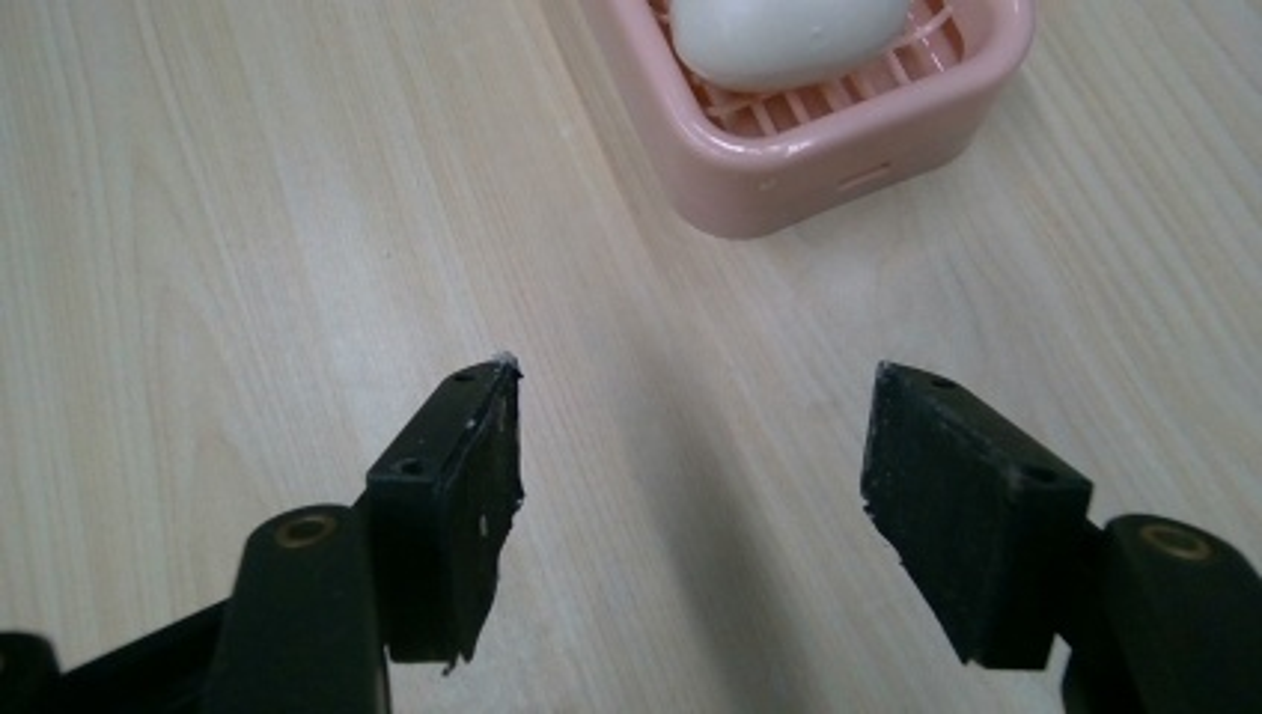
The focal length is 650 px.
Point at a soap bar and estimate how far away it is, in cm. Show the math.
Position in the image: (760, 46)
Edges: (677, 46), (885, 46)
Apparent size = 885 - 677 = 208 px
Real size ≈ 4.4 cm
Depth = focal length × real size / apparent size = 650 × 4.4 / 208 = 13.8 cm
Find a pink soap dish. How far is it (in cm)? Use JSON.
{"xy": [763, 156], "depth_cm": 13.6}
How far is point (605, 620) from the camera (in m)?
0.149
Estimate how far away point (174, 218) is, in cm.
18.2
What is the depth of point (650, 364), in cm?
16.2
